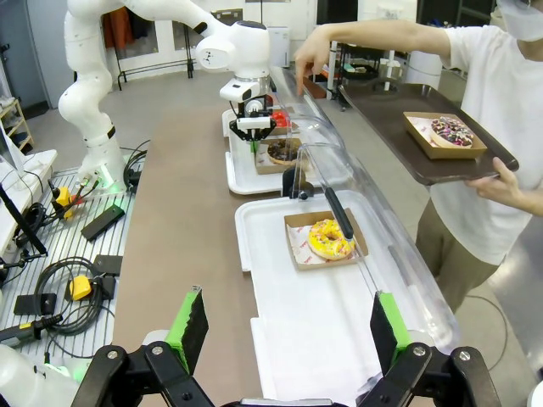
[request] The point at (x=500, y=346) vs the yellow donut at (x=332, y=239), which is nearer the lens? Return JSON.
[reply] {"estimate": "yellow donut at (x=332, y=239)"}
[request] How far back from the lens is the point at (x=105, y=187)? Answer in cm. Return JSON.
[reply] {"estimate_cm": 95.9}
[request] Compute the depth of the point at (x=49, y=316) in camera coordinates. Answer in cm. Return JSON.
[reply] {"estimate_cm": 61.6}
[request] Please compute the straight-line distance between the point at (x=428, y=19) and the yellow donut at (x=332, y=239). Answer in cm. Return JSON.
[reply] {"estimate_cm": 470.1}
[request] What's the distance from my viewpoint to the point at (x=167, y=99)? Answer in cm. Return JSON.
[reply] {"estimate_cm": 324.1}
